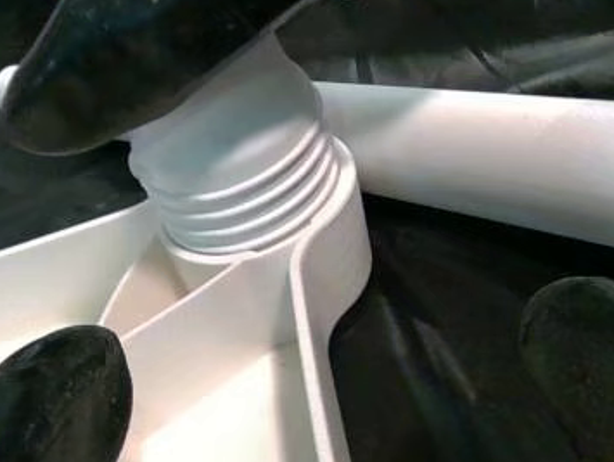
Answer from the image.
What depth does the camera see the ribbed collar at (232,179) at, in inches? Round it. Say it as you would aloud.

six inches

Given 20 inches, is the point at (76,243) nearer the camera than that? Reply YES or NO.

YES

Depth reading at the point at (258,246), in inches? Round it. Say it as you would aloud.

six inches

